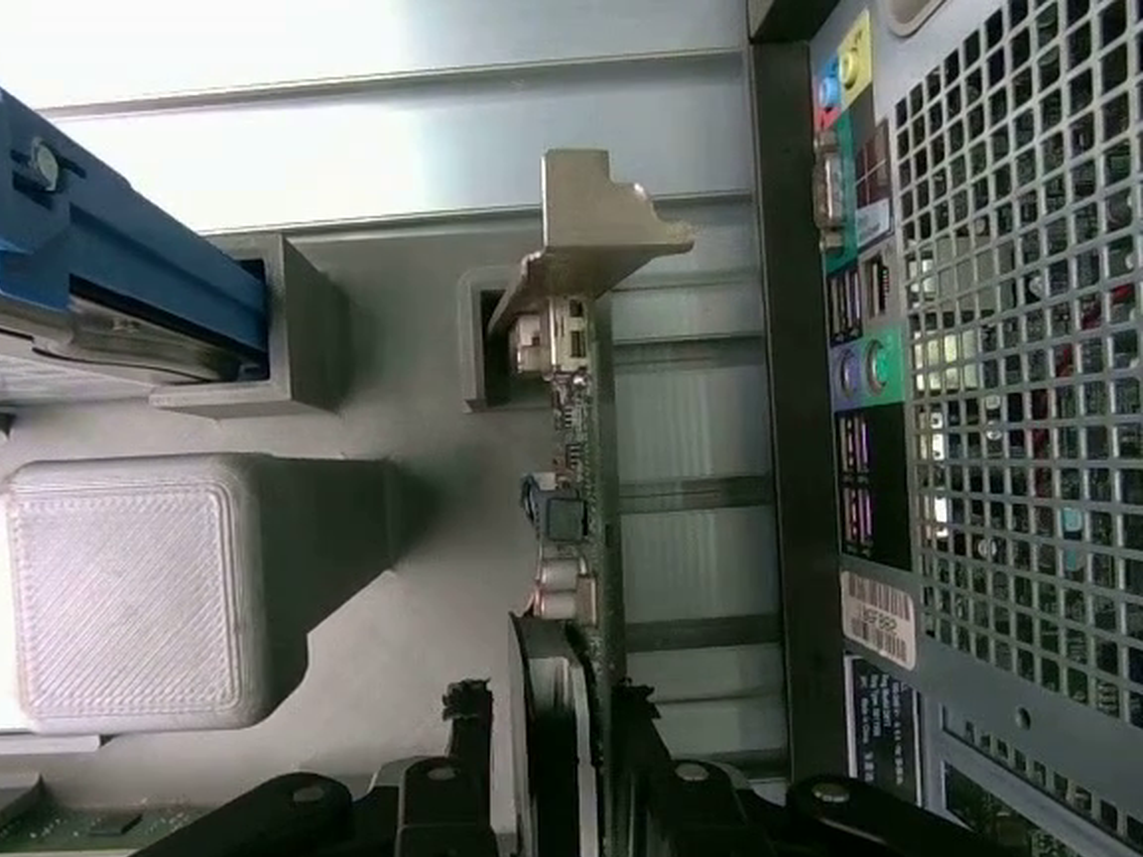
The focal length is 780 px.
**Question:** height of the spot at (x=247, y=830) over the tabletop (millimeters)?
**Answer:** It's 127 millimetres up.

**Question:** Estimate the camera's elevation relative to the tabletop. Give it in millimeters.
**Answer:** It's 217 millimetres up.

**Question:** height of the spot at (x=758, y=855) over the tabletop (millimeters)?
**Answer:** It's 133 millimetres up.

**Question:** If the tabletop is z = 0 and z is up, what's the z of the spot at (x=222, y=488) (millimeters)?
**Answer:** Its height is 139 millimetres.

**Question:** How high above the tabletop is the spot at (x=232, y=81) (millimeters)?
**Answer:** Its height is 0 millimetres.

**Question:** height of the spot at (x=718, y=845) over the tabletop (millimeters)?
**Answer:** Its height is 130 millimetres.

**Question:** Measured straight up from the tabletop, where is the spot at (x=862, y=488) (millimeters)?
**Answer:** Its height is 27 millimetres.

